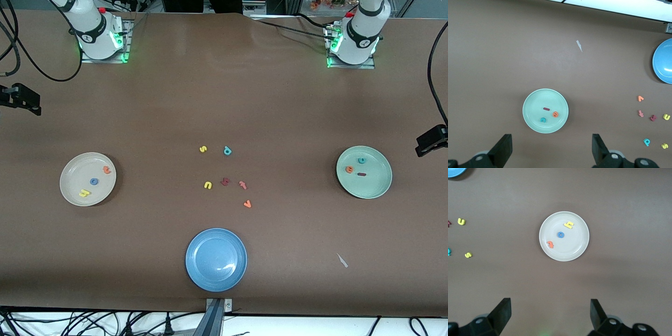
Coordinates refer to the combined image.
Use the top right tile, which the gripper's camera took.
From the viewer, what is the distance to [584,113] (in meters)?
0.612

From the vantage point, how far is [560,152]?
623 mm

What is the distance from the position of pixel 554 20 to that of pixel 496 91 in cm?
39.8

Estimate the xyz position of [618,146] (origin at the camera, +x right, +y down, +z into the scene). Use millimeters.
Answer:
(266, 283, 625)

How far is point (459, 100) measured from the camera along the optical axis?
0.599 metres

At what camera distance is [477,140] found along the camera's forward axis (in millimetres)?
613

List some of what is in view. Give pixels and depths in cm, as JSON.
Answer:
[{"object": "green plate", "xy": [534, 121], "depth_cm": 60.4}]

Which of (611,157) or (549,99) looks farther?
(549,99)

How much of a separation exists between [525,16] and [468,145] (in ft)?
2.072

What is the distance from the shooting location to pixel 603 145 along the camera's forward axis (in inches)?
4.80

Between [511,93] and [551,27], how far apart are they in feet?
1.095

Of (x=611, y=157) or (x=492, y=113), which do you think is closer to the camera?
(x=611, y=157)

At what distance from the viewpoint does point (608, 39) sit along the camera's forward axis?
587 millimetres

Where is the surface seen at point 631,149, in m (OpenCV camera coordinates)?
(0.331, 0.297, 0.627)

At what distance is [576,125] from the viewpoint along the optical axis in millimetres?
615

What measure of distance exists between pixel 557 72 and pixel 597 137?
476 mm

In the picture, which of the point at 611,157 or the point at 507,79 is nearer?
the point at 611,157

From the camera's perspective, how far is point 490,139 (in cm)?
61.4
